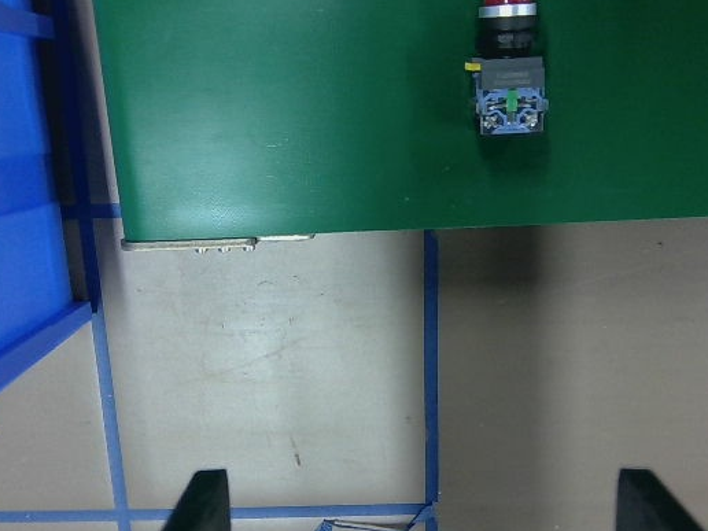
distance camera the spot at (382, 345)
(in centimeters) 47.2 centimeters
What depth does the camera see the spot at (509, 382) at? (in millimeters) 474 millimeters
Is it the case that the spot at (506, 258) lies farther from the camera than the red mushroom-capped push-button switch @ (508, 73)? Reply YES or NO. YES
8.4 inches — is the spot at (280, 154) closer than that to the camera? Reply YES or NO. NO
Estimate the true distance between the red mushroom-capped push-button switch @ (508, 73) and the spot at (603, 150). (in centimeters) 8.0 centimeters
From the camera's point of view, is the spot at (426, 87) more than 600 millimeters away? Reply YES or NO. NO
